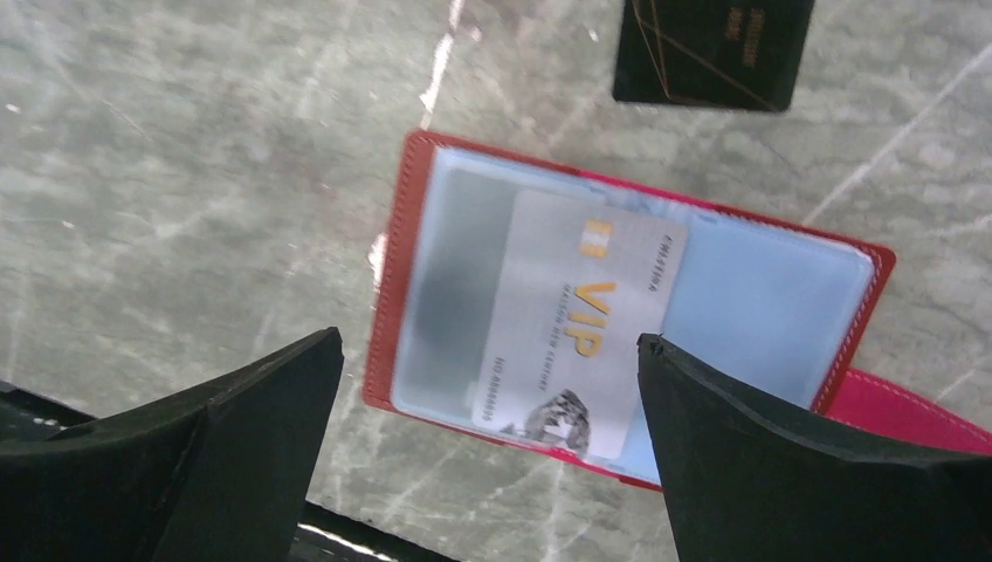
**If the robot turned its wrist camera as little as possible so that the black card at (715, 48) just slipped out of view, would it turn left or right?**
Left

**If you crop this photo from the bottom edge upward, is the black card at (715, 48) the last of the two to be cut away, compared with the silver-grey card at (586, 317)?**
Yes

